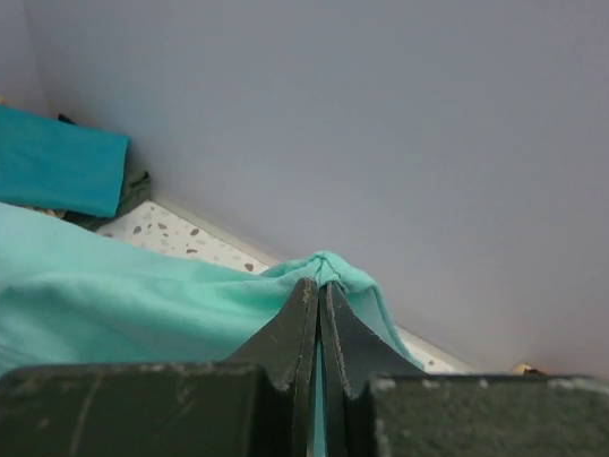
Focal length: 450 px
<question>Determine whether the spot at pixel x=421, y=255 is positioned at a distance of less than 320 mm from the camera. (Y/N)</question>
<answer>N</answer>
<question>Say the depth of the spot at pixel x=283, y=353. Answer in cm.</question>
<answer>It's roughly 8.3 cm from the lens.</answer>
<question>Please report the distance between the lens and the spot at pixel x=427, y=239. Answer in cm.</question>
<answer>Estimated at 67.4 cm.</answer>
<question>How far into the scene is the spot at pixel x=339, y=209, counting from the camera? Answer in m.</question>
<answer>Looks like 0.721 m.</answer>
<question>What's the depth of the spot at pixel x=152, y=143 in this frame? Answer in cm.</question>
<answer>Close to 84.4 cm.</answer>
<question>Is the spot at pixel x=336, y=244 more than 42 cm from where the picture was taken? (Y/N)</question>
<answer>Y</answer>
